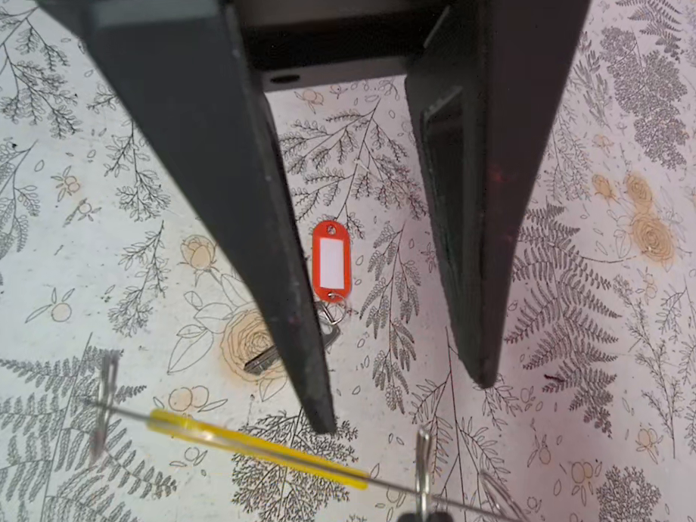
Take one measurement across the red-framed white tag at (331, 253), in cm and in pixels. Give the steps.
Real size ≈ 4.8 cm
Opposite edges: (331, 219), (331, 302)
Size in pixels = 302 − 219 = 83 px
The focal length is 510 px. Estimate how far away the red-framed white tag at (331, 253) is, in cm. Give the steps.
Distance from the camera = focal length × real size / size in pixels = 510 × 4.8 / 83 = 29.5 cm
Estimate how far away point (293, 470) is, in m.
0.250
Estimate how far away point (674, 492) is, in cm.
32.9
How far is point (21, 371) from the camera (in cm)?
22.4
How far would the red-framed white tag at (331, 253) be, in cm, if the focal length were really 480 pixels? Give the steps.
Distance from the camera = focal length × real size / size in pixels = 480 × 4.8 / 83 = 27.8 cm
